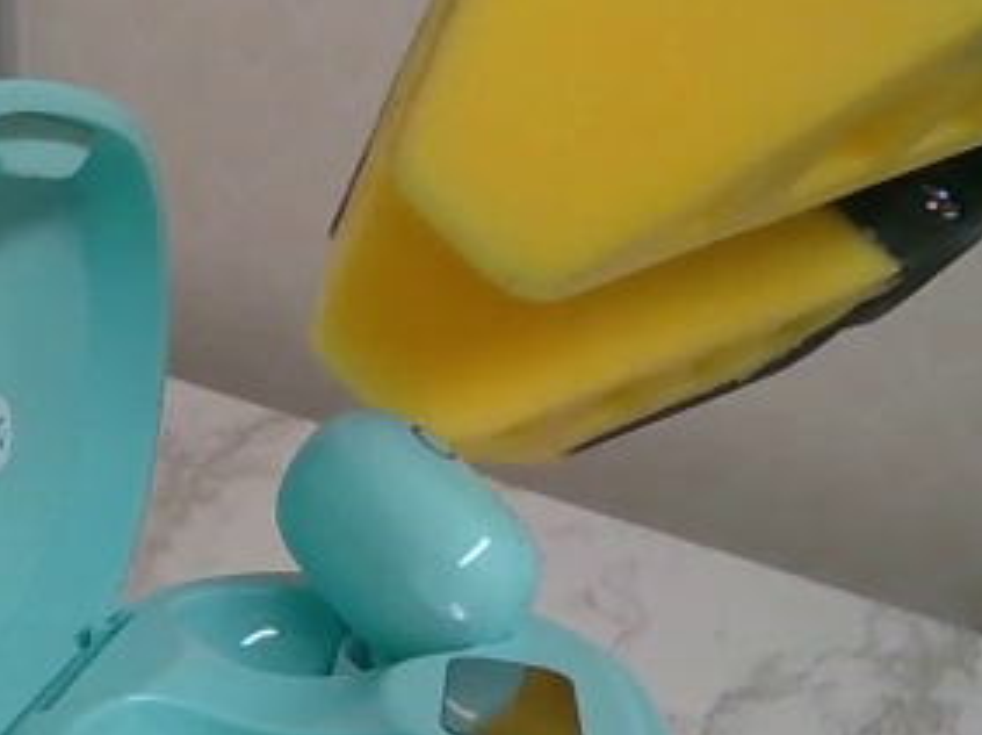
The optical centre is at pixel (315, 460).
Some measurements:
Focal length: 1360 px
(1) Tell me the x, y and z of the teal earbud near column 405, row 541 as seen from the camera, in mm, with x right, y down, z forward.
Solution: (7, 6, 101)
